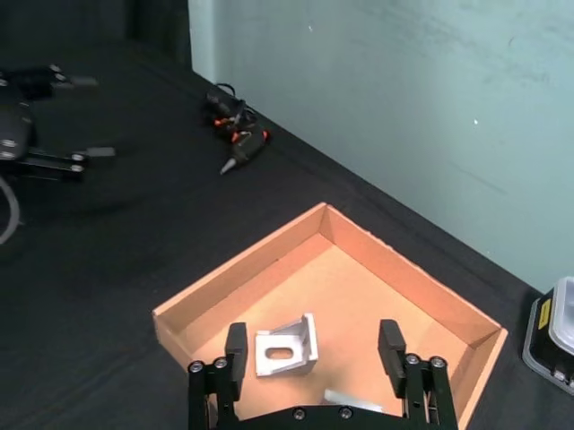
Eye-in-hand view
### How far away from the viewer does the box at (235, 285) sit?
31.3 centimeters

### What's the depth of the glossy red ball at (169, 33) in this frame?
I can't answer that: there isn't a glossy red ball in the photo.

